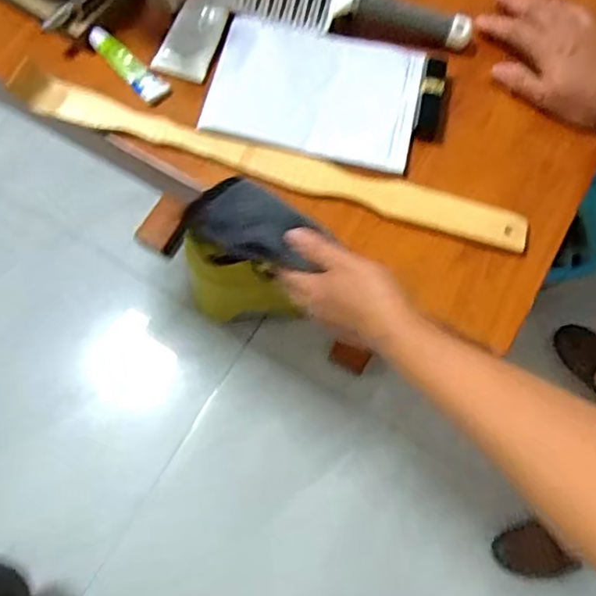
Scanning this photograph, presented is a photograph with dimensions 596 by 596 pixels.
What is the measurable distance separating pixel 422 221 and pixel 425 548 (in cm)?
80.7

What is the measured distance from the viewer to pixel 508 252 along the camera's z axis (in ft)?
1.578

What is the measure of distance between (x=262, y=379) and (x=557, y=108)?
798 millimetres

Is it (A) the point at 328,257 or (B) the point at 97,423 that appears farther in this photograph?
(B) the point at 97,423

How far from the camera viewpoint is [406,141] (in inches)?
20.11

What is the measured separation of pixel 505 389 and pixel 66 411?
102.3cm

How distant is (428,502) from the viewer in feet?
3.560

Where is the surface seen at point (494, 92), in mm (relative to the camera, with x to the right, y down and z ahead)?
(181, -190, 530)

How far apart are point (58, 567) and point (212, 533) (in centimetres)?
27.0

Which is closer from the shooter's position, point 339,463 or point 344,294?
point 344,294

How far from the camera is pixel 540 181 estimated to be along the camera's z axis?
0.502 meters

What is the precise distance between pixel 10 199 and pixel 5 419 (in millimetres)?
482

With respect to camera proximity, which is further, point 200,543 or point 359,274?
point 200,543

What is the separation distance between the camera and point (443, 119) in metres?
0.523

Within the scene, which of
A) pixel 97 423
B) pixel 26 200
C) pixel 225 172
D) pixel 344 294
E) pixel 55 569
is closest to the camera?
pixel 344 294

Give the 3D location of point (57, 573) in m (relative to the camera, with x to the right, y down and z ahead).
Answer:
(-0.421, 0.483, 1.025)

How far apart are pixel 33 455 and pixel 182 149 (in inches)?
33.82

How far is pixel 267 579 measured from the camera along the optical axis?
109.2 centimetres

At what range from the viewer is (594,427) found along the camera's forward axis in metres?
0.329

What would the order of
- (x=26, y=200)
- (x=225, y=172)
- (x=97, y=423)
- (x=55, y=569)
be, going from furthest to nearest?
(x=26, y=200) > (x=97, y=423) > (x=55, y=569) > (x=225, y=172)

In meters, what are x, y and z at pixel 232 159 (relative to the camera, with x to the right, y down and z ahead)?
(-0.058, -0.122, 0.508)

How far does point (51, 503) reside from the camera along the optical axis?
3.533 ft

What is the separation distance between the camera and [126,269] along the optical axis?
4.160 ft
